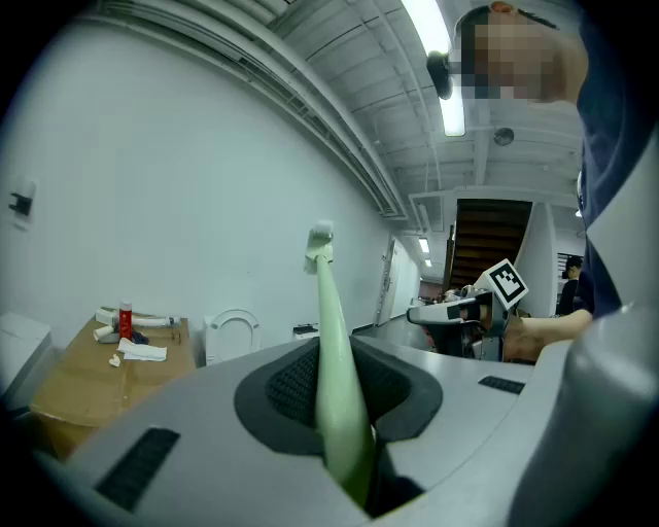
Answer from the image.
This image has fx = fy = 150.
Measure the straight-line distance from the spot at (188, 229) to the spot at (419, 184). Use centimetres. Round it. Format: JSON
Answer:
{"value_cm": 286}
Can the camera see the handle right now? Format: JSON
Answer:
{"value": true}
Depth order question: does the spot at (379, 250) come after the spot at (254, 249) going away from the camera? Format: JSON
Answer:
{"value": true}
